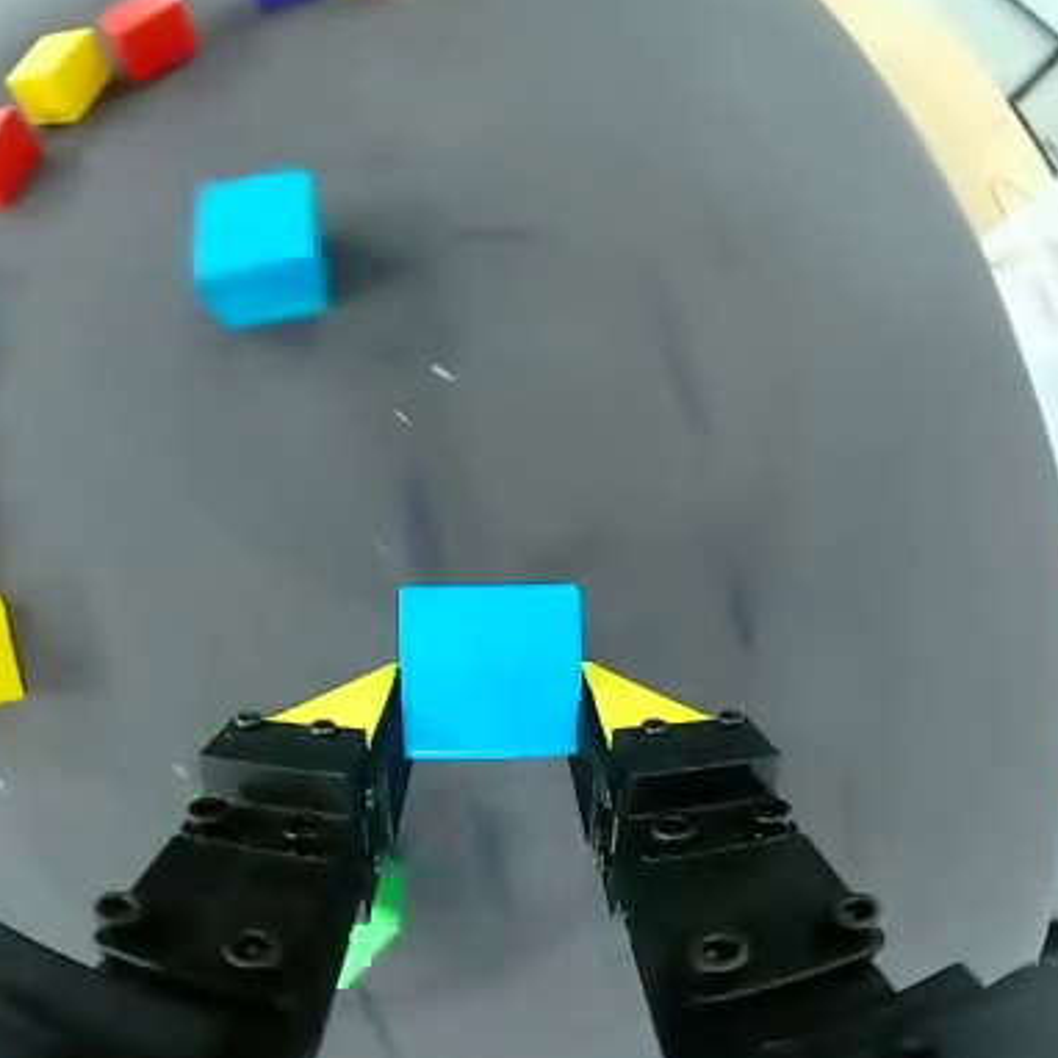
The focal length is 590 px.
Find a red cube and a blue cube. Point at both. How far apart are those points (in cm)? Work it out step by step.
Red cube: pixel (150, 34), depth ≈ 15.2 cm
Blue cube: pixel (488, 652), depth ≈ 9.6 cm
Offset across the image ≈ 24.3 cm
Depth offset = 15.2 - 9.6 = 5.6 cm
Straight-line distance = √(offset across the image² + depth offset²) = √(24.3² + 5.6²) = 24.9 cm
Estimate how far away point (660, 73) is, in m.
0.205
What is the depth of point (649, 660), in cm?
14.7
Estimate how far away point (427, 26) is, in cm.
19.4
